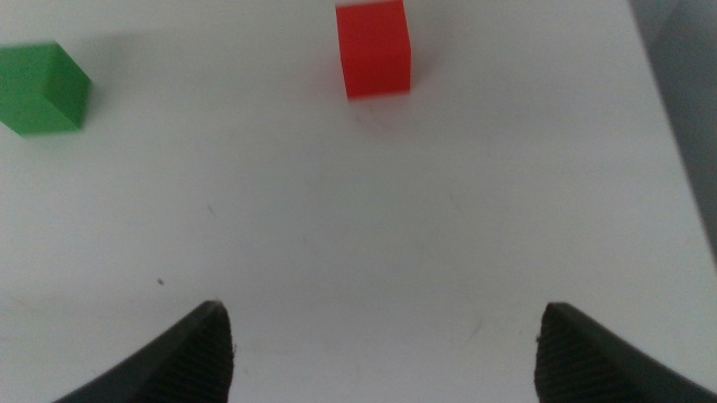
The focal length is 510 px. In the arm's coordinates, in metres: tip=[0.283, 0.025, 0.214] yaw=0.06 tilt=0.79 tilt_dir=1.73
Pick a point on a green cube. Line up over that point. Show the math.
Green cube: pixel (42, 87)
Where the gripper would land: (401, 396)
Gap right in the image ≈ -0.249 m
Gap up in the image ≈ 0.201 m
Image right, in the arm's axes = (cos(yaw), sin(yaw)) = (cos(0.06), sin(0.06)) = (0.998, 0.060)
Image up, in the arm's axes = (-sin(yaw), cos(yaw)) = (-0.060, 0.998)
Move = gap right · image right + gap up · image up = -0.249 · (0.998, 0.060) + 0.201 · (-0.060, 0.998) = (-0.261, 0.186) m
Target = tip + move = (0.283, 0.025) + (-0.261, 0.186) = (0.022, 0.211) m
Distance to move = √((-0.261)² + 0.186²) = 0.320 m
Lined up to begin with (within 0.02 m)? 0.320 ≥ 0.02, so no
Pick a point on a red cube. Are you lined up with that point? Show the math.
Red cube: pixel (375, 48)
Where the gripper would land: (401, 396)
Gap right in the image ≈ -0.010 m
Gap up in the image ≈ 0.217 m
Image right, in the arm's axes = (cos(yaw), sin(yaw)) = (cos(0.06), sin(0.06)) = (0.998, 0.060)
Image up, in the arm's axes = (-sin(yaw), cos(yaw)) = (-0.060, 0.998)
Move = gap right · image right + gap up · image up = -0.010 · (0.998, 0.060) + 0.217 · (-0.060, 0.998) = (-0.023, 0.216) m
Target = tip + move = (0.283, 0.025) + (-0.023, 0.216) = (0.260, 0.241) m
Distance to move = √((-0.023)² + 0.216²) = 0.217 m
Lined up (within 0.02 m)? 0.217 ≥ 0.02, so no
